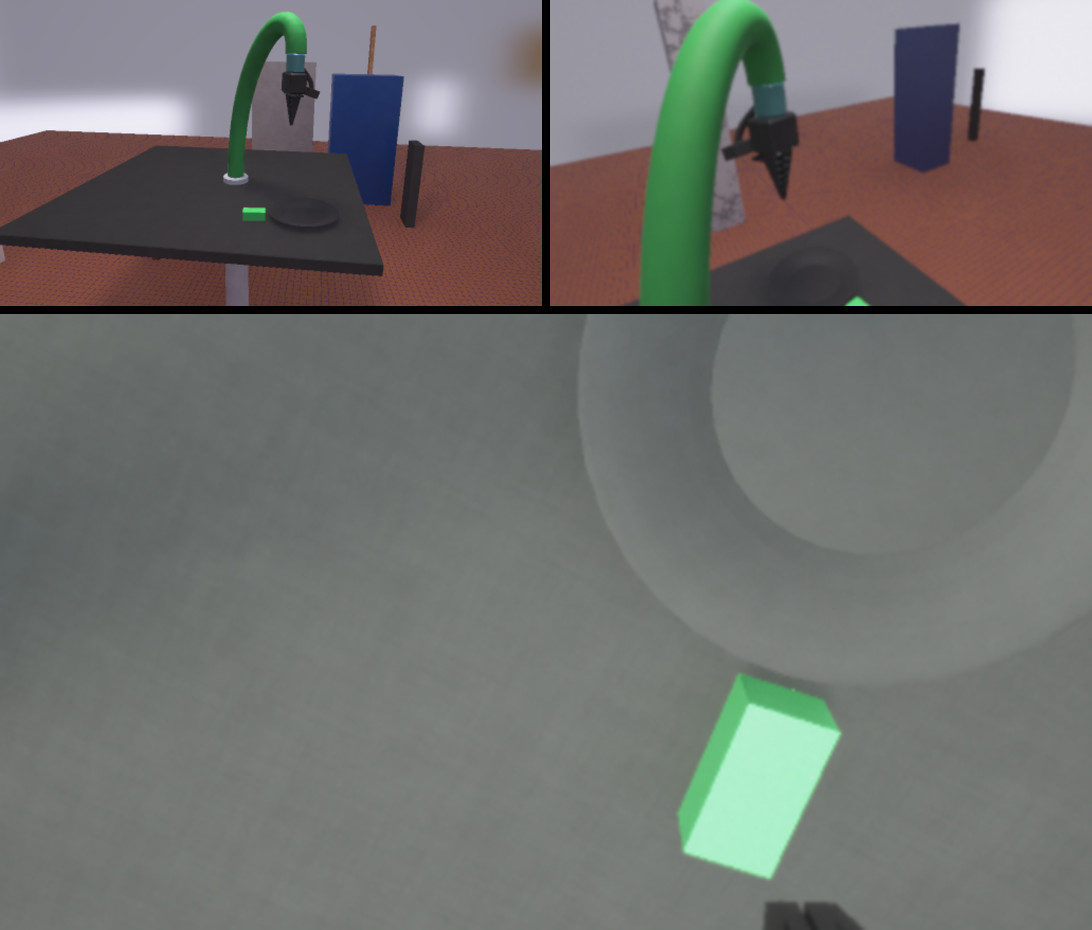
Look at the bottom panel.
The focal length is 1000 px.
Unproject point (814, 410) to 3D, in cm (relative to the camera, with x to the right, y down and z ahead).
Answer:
(8.5, -6.7, 31.6)

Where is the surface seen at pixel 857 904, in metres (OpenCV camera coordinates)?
(0.120, 0.109, 0.388)

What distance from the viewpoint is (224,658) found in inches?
14.23

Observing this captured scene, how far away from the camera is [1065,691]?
1.155ft

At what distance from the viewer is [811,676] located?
33.5cm

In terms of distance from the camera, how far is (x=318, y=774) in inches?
14.86

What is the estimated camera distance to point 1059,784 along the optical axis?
0.365m

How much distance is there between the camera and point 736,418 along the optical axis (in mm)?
318

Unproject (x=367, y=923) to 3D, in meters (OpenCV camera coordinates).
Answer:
(-0.071, 0.120, 0.402)

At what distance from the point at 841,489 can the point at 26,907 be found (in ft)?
1.162

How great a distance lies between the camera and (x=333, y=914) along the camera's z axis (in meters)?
0.401

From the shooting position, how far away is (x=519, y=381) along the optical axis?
1.051ft

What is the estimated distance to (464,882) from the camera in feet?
1.288
